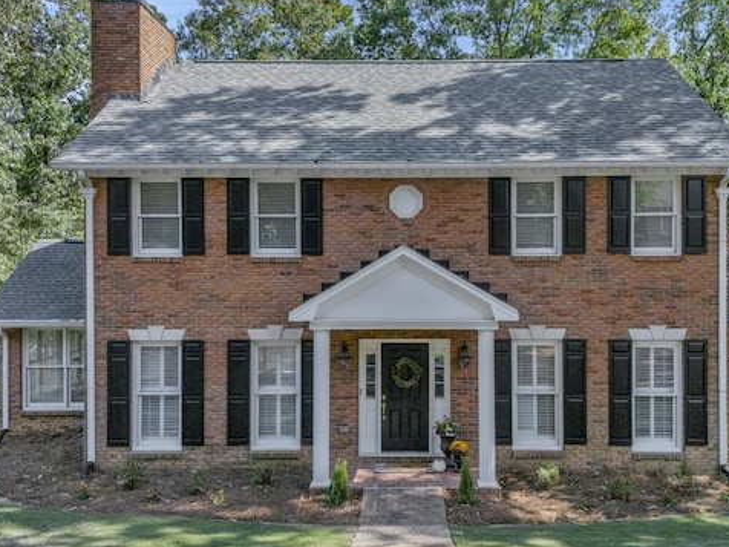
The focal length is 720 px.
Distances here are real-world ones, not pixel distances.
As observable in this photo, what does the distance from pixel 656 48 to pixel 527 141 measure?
16.4 meters

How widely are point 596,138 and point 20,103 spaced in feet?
83.3

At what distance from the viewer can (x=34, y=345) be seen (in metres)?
17.5

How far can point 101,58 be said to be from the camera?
1590cm

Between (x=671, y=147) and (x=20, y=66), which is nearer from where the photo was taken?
(x=671, y=147)

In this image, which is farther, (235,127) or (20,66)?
(20,66)

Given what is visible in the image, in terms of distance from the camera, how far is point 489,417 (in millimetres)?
12567

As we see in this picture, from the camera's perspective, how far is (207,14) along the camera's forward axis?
3466 centimetres

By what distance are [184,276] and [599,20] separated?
22.3m

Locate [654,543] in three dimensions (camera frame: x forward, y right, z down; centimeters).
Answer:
(963, 398, 370)

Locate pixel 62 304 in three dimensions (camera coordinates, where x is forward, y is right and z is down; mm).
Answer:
(17502, -7143, 728)

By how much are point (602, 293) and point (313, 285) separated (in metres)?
5.53

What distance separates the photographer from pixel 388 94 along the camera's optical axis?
1643cm

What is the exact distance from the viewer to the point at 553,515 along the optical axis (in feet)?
37.3

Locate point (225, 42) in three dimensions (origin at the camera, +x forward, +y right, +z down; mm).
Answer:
(34504, -6511, -10913)

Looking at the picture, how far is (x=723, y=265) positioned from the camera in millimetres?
13296

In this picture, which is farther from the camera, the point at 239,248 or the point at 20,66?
the point at 20,66

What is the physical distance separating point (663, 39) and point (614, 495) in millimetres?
20452

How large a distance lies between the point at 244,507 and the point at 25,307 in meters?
8.64

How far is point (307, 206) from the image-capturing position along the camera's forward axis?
45.3 feet

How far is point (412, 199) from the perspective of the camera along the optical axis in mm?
13769
